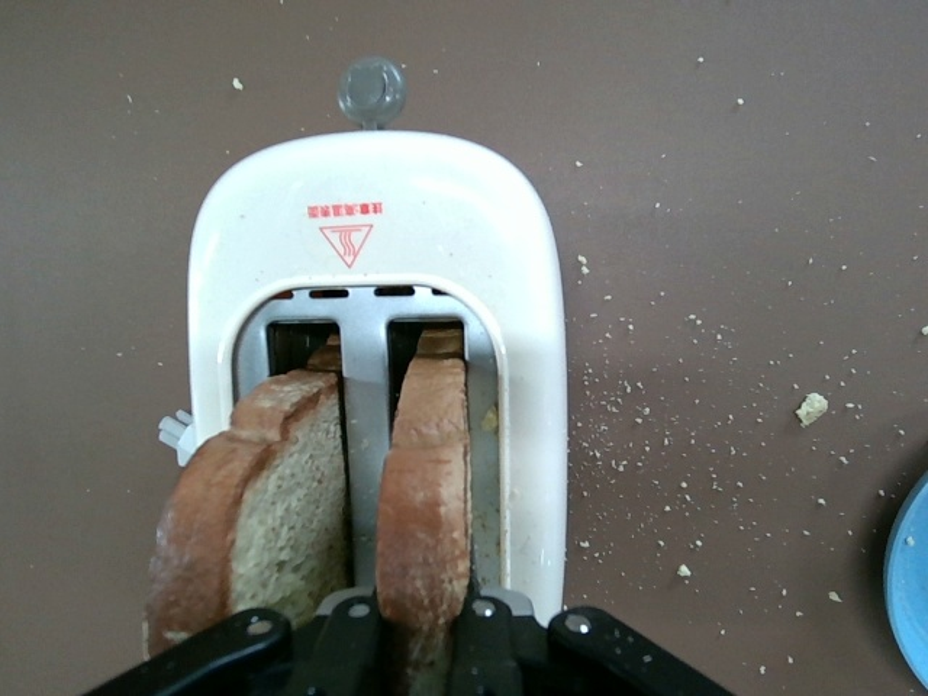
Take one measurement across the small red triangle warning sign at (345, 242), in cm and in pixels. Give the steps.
Actual size ≈ 1.2 cm
Edges: (345, 225), (345, 264)
Apparent size = 264 − 225 = 39 px
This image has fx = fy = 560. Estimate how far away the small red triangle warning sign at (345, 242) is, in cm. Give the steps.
Depth = focal length × actual size ÷ apparent size = 560 × 1.2 ÷ 39 = 17.2 cm
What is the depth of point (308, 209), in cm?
17.6
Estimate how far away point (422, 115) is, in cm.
32.7
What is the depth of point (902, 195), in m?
0.305
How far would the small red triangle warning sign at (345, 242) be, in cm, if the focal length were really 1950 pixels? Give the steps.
Depth = focal length × actual size ÷ apparent size = 1950 × 1.2 ÷ 39 = 60.0 cm
